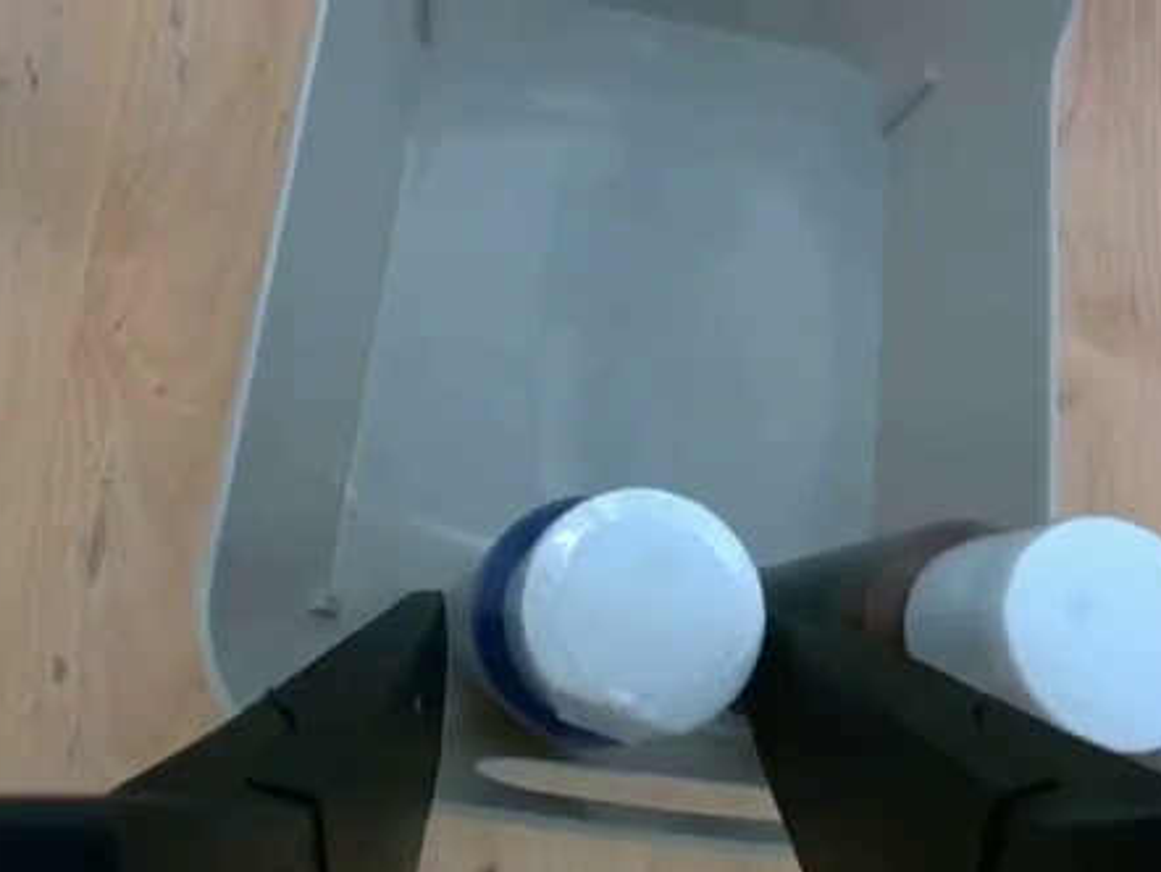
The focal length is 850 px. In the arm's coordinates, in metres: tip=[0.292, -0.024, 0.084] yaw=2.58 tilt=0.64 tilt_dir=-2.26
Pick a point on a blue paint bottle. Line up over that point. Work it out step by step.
Blue paint bottle: at (623, 618)
Going straight down, the gripper lands at: (589, 624)
Offset right in the image ~ 0.000 m
Offset up in the image ~ -0.001 m
Image right, in the arm's axes = (cos(yaw), sin(yaw)) = (cos(2.58), sin(2.58)) = (-0.846, 0.533)
Image up, in the arm's axes = (-sin(yaw), cos(yaw)) = (-0.533, -0.846)
Move = offset right * image right + offset up * image up = 0.000 * (-0.846, 0.533) + (-0.001) * (-0.533, -0.846) = (0.001, 0.001) m
New position = tip + move = (0.292, -0.024) + (0.001, 0.001) = (0.293, -0.023) m
Length of the move = sqrt(0.001**2 + 0.001**2) = 0.001 m
Lined up to begin with (within 0.02 m)? 0.001 < 0.02, so yes
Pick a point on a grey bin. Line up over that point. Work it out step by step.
Grey bin: at (321, 342)
Going straight down, the gripper lands at: (589, 624)
Offset right in the image ~ -0.042 m
Offset up in the image ~ 0.057 m
Image right, in the arm's axes = (cos(yaw), sin(yaw)) = (cos(2.58), sin(2.58)) = (-0.846, 0.533)
Image up, in the arm's axes = (-sin(yaw), cos(yaw)) = (-0.533, -0.846)
Move = offset right * image right + offset up * image up = -0.042 * (-0.846, 0.533) + 0.057 * (-0.533, -0.846) = (0.005, -0.071) m
New position = tip + move = (0.292, -0.024) + (0.005, -0.071) = (0.297, -0.095) m
Length of the move = sqrt(0.005**2 + (-0.071)**2) = 0.071 m
Lined up to begin with (within 0.02 m)? 0.071 >= 0.02, so no
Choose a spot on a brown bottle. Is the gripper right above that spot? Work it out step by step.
Brown bottle: at (1030, 631)
Going straight down, the gripper lands at: (589, 624)
Offset right in the image ~ 0.047 m
Offset up in the image ~ -0.001 m
Image right, in the arm's axes = (cos(yaw), sin(yaw)) = (cos(2.58), sin(2.58)) = (-0.846, 0.533)
Image up, in the arm's axes = (-sin(yaw), cos(yaw)) = (-0.533, -0.846)
Move = offset right * image right + offset up * image up = 0.047 * (-0.846, 0.533) + (-0.001) * (-0.533, -0.846) = (-0.039, 0.026) m
New position = tip + move = (0.292, -0.024) + (-0.039, 0.026) = (0.253, 0.002) m
Length of the move = sqrt((-0.039)**2 + 0.026**2) = 0.047 m
Lined up (within 0.02 m)? 0.047 >= 0.02, so no
